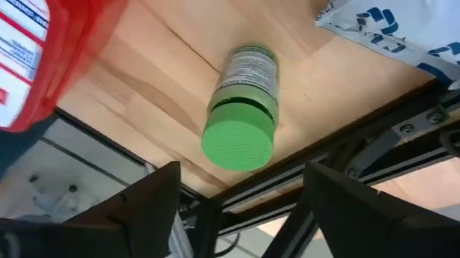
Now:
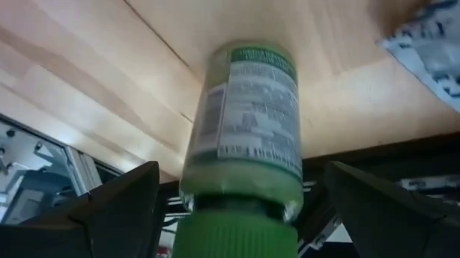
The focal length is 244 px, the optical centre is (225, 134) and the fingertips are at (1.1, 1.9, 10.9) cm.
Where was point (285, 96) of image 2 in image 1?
[262, 63]
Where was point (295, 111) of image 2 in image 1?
[271, 71]
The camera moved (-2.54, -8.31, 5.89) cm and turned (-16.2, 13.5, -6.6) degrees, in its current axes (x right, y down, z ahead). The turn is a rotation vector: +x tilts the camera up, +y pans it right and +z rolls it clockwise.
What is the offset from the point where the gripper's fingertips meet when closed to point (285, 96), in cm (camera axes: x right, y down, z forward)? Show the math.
Same point in image 1: (262, 63)
Lens distortion: small
Corrected for the turn = (262, 63) rotated by (16.2, -13.5, 6.6) degrees = (218, -17)
Parallax in y = -17 - 96 = -113 px
Pixels from centre = -17 - 134 = -151 px
Depth = (focal length * move down - pixels from centre * move ahead) / parallax = (244 * (-8.31) - (-151) * 5.89) / (-113) = (-2027.64 - (-889.39)) / (-113) = -1138.25 / (-113) = 10.1 cm
Right of the camera = (x - centre x) * depth / focal length = (285 - 225) * 10.1 / 244 = 2.5 cm
Down from the camera = (y - centre y) * depth / focal length = (96 - 134) * 10.1 / 244 = -1.6 cm
Offset = (right, down, depth) - fingertips = (2.5, -1.6, 10.1) - (1.1, 1.9, 10.9) = (1.4, -3.5, -0.8) cm
Between the fingers? no
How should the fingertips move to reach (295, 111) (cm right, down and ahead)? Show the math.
Same point in image 1: (271, 71)
Lens distortion: small
Corrected for the turn = (271, 71) rotated by (16.2, -13.5, 6.6) degrees = (227, -5)
Parallax in y = -5 - 111 = -116 px
Pixels from centre = -5 - 134 = -139 px
Depth = (focal length * move down - pixels from centre * move ahead) / parallax = (244 * (-8.31) - (-139) * 5.89) / (-116) = (-2027.64 - (-818.71)) / (-116) = -1208.93 / (-116) = 10.4 cm
Right of the camera = (x - centre x) * depth / focal length = (295 - 225) * 10.4 / 244 = 3.0 cm
Down from the camera = (y - centre y) * depth / focal length = (111 - 134) * 10.4 / 244 = -1.0 cm
Offset = (right, down, depth) - fingertips = (3.0, -1.0, 10.4) - (1.1, 1.9, 10.9) = (1.9, -2.9, -0.5) cm
Between the fingers? no
